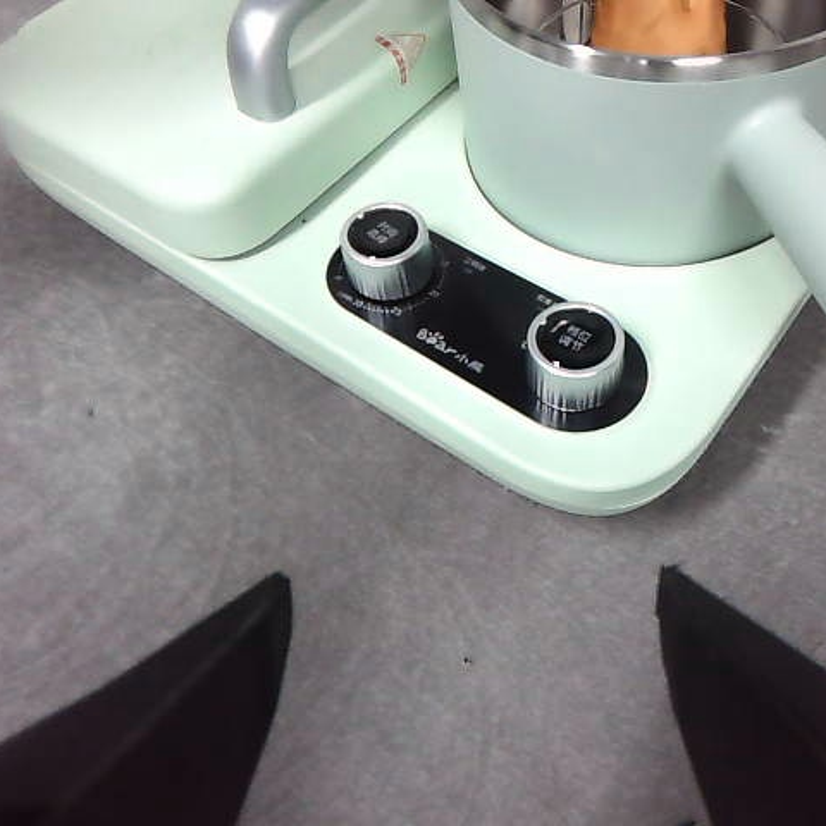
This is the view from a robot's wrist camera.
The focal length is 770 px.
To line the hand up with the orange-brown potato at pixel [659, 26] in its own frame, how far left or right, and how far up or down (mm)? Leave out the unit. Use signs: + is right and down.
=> [76, -103]
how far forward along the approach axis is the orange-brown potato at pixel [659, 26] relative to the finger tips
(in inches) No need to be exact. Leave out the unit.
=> 10
